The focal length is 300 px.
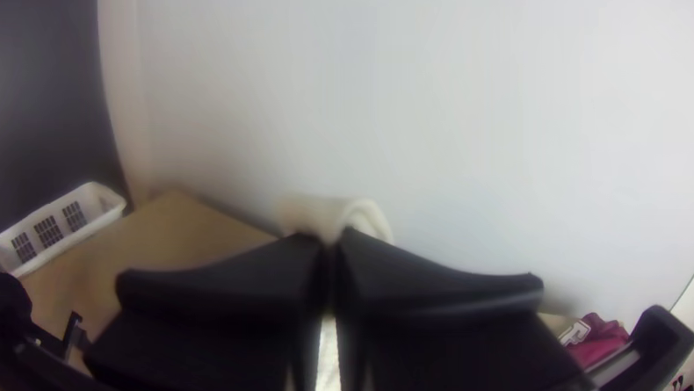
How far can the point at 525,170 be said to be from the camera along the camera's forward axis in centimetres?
47.0

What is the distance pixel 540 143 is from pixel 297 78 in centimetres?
48.9

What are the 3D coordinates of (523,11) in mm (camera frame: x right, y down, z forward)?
(282, -271, 346)

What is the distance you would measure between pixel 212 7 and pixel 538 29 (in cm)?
72.8

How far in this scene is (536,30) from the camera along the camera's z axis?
1.152 feet

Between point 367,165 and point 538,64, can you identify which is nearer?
point 538,64

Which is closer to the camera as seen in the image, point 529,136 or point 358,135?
point 529,136

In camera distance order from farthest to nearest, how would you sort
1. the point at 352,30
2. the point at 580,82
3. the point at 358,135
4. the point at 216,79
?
the point at 216,79, the point at 358,135, the point at 352,30, the point at 580,82

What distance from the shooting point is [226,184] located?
0.863 m

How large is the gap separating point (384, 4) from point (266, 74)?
307 mm

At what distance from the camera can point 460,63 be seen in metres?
0.436

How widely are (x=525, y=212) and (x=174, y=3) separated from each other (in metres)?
1.044

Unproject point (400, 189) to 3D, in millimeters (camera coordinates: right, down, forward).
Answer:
(107, -11, 602)

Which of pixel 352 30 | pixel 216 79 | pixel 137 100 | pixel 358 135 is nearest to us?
pixel 352 30

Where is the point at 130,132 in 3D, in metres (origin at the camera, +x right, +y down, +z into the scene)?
(-0.990, -0.255, 1.100)

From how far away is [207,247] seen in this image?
62.6 cm

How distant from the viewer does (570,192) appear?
1.460 ft

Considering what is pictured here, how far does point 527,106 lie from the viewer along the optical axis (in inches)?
16.48

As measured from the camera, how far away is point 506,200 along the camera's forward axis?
51.2cm

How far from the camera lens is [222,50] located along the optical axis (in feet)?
2.102

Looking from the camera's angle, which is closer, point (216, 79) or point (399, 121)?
point (399, 121)

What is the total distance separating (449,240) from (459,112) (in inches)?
10.55

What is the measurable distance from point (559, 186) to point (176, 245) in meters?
0.806
